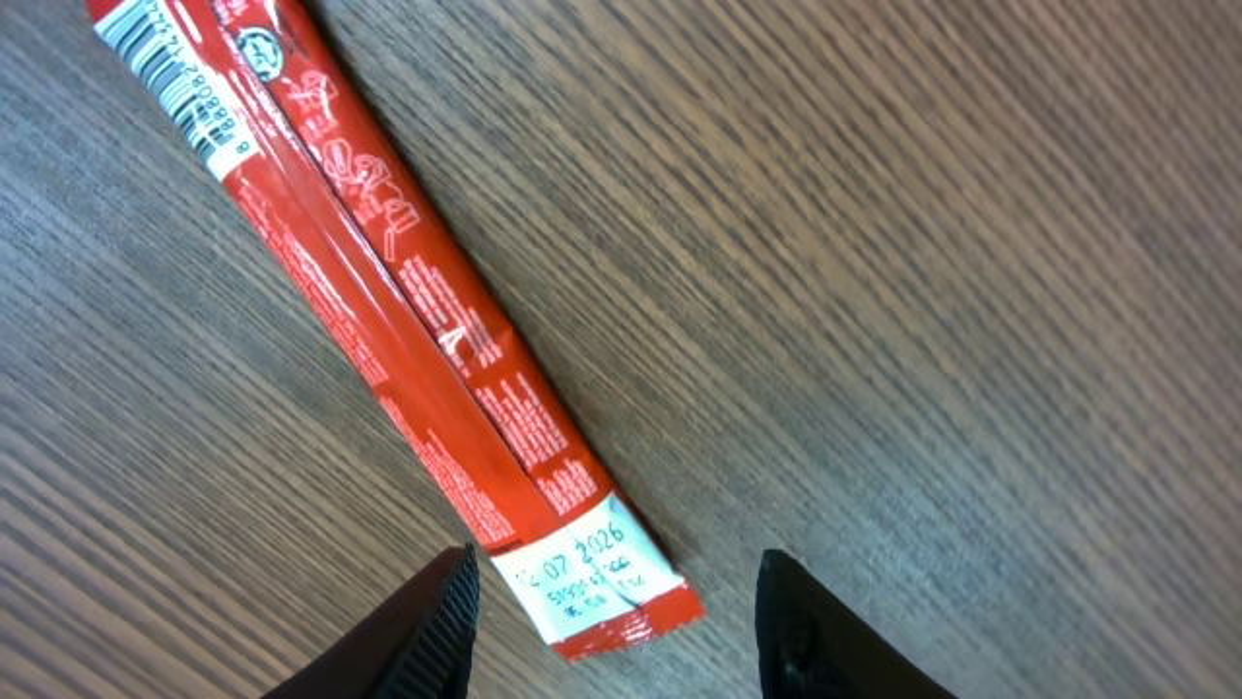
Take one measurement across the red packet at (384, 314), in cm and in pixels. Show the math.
Actual size ≈ 2.8 cm
Endpoints: (341, 347), (464, 256)
Size in the image = √((464 - 341)² + (347 - 256)²) = 153 px
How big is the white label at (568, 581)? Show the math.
Actual size ≈ 2.9 cm
Endpoints: (524, 606), (647, 538)
Size in the image = √((647 - 524)² + (606 - 538)²) = 141 px
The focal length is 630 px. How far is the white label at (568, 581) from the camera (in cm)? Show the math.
Distance = focal length · actual size / size in the image = 630 · 2.9 / 141 = 13.0 cm
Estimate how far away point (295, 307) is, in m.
0.120
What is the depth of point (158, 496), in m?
0.132
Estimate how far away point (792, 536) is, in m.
0.129
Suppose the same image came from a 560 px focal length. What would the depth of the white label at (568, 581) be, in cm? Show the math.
Distance = focal length · actual size / size in the image = 560 · 2.9 / 141 = 11.5 cm
